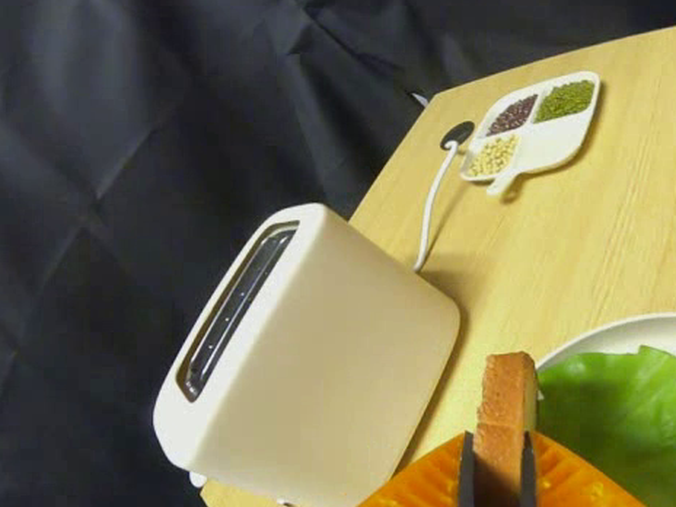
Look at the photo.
I want the one farther from the camera, the green leaf at 633,415 or point 211,364. Use a full sentence.
Answer:
Of the green leaf at 633,415 and point 211,364, the one farther from the camera is point 211,364.
what is distance of the cream toaster at 305,357 to the camera
Round it. Use a full sentence.
Answer:
From where the picture was taken, the cream toaster at 305,357 is about 29 cm away.
How far is point 105,258 from me, looking through this camera? Round it. Use a full sentence.
Answer:
Relative to the camera, point 105,258 sits at a depth of 84 cm.
Camera-to-point 235,60 range? Round it. Use a full sentence.
Answer:
The camera is separated from point 235,60 by 97 cm.
Determine whether point 101,302 or point 332,56 is closer to the camera. Use a full sentence.
Answer:
Looking at point 101,302 and point 332,56, the camera sits closer to point 101,302.
Out of point 501,398 and point 214,370, which is closer in? Use a full sentence.
Answer:
In this photo, of point 501,398 and point 214,370, the one closer to the camera is point 501,398.
